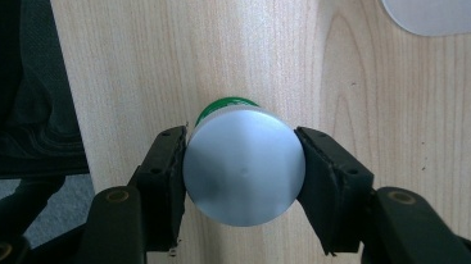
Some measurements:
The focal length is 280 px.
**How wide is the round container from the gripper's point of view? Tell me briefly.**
Just about 39 millimetres.

